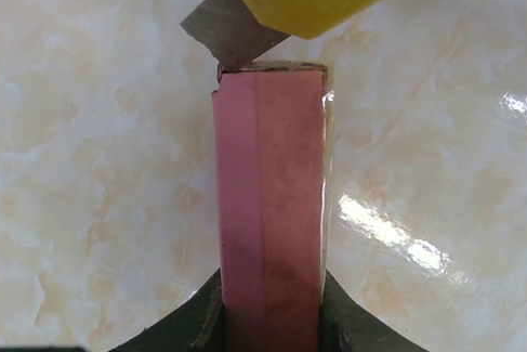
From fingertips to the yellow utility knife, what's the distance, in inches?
3.9 in
